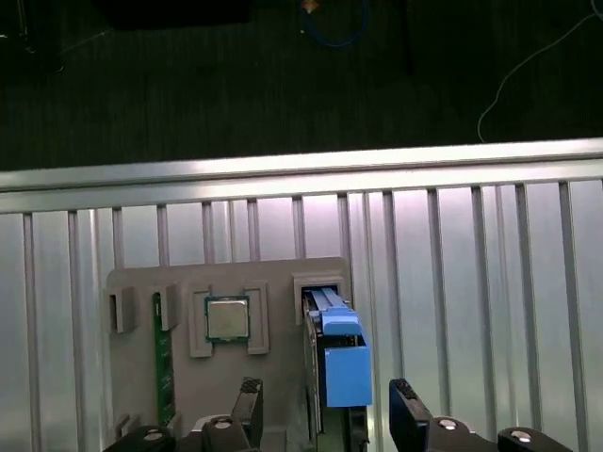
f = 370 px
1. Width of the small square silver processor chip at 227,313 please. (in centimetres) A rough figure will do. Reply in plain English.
The physical width of the small square silver processor chip at 227,313 comes out to 3 centimetres.
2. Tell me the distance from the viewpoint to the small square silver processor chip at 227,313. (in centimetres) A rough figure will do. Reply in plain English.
The small square silver processor chip at 227,313 appears at a camera distance of 30 centimetres.
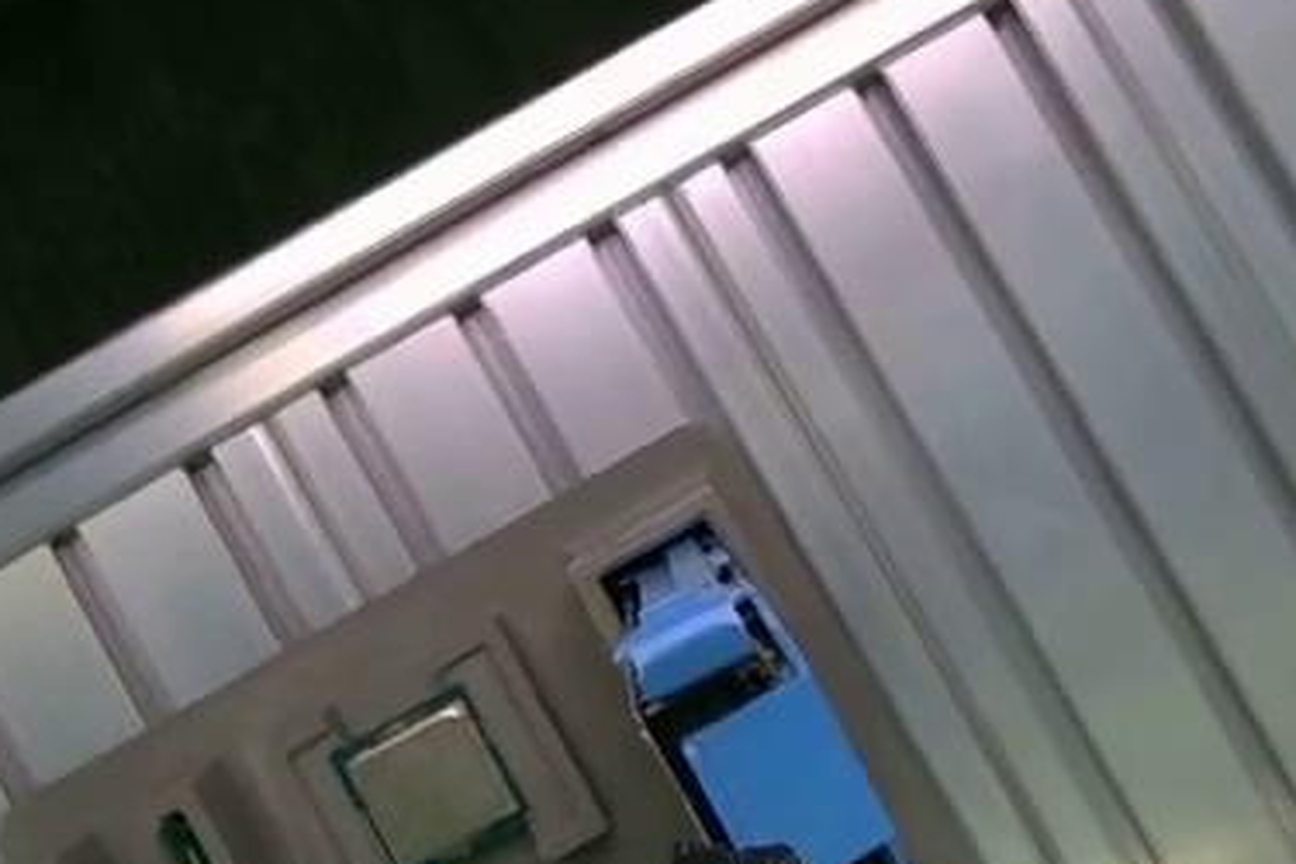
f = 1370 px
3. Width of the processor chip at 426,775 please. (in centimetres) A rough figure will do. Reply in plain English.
The physical width of the processor chip at 426,775 comes out to 3 centimetres.
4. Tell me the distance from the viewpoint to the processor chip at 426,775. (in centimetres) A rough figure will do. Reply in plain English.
The processor chip at 426,775 appears at a camera distance of 33 centimetres.
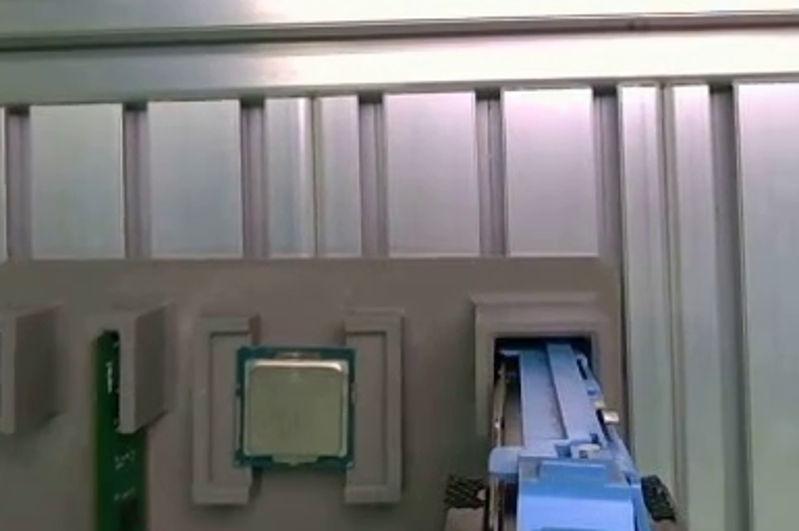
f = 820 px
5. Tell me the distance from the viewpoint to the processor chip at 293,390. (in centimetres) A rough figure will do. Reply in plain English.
The processor chip at 293,390 appears at a camera distance of 25 centimetres.
